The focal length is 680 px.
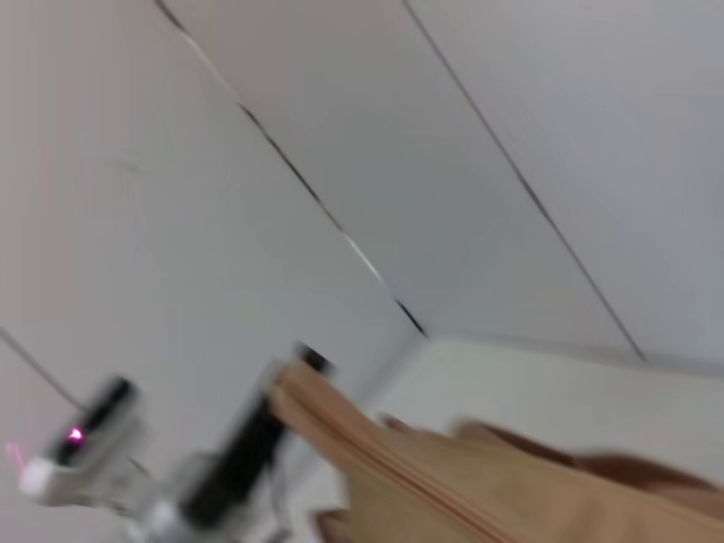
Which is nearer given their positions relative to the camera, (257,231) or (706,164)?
(706,164)

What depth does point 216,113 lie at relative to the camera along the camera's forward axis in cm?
88.8

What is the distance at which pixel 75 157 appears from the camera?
31.70 inches

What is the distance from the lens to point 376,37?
23.45 inches

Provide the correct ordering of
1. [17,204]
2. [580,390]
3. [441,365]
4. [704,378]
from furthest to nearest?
[441,365] > [17,204] > [580,390] > [704,378]

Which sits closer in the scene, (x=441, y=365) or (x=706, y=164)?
(x=706, y=164)

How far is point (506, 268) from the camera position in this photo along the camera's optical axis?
710 millimetres

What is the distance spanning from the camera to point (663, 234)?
489 mm

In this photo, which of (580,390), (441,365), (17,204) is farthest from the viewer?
(441,365)

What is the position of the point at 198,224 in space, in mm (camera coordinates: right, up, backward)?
(-219, 62, -877)

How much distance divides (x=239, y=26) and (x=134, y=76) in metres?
0.149

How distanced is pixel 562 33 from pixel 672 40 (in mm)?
73

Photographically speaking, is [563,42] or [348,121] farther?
[348,121]

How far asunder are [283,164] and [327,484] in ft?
1.394

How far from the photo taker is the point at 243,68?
2.807 feet

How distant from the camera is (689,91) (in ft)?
1.281

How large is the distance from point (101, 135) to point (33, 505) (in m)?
0.433

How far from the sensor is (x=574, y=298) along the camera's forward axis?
2.140 ft

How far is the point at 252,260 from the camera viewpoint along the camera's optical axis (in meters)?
0.911

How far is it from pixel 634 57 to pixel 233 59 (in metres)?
0.573

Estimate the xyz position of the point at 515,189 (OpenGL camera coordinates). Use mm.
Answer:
(126, 72, -595)

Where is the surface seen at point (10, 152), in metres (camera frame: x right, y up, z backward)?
(-0.400, 0.135, -0.772)

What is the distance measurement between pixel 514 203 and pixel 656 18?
0.824ft
